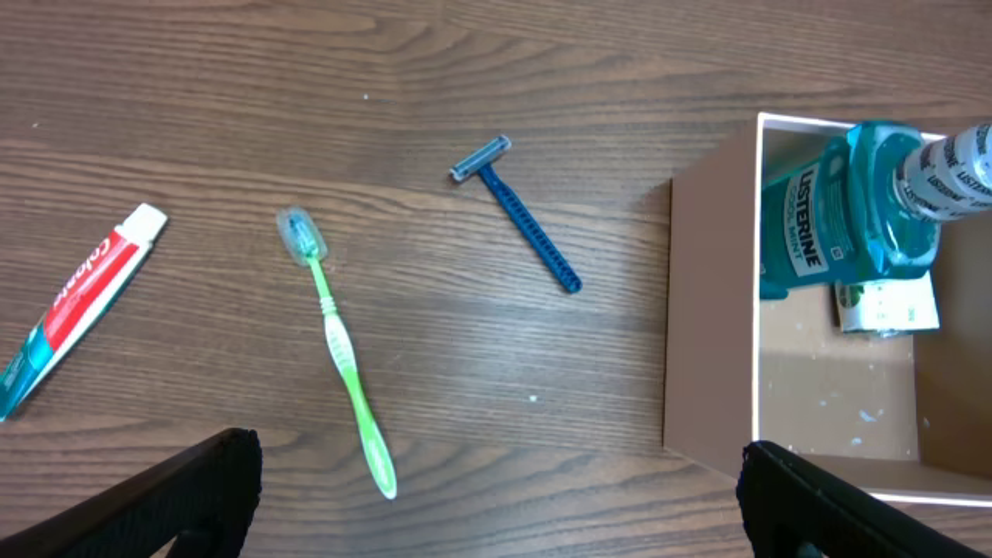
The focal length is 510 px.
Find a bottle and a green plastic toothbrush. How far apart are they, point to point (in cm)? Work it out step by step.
Bottle: pixel (856, 210), depth: about 22.3 cm
Green plastic toothbrush: pixel (298, 230), depth: about 30.2 cm
Difference across the image: about 28.0 cm
Depth difference = 30.2 - 22.3 = 7.9 cm
Distance = sqrt(difference across the image^2 + depth difference^2) = sqrt(28.0^2 + 7.9^2) = 29.1 cm
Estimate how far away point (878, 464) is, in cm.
31.9
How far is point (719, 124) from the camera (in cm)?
36.5
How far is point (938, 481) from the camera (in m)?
0.28
